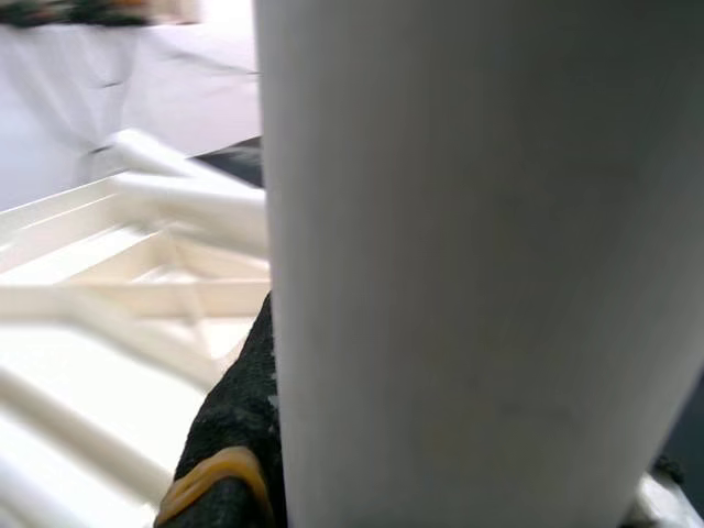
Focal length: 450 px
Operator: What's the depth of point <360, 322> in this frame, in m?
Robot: 0.06 metres
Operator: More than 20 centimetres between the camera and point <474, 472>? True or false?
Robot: false
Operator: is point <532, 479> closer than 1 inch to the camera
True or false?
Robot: false
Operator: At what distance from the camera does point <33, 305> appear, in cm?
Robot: 28 centimetres
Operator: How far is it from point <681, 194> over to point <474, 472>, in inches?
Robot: 2 inches
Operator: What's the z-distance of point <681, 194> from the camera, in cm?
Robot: 5 centimetres
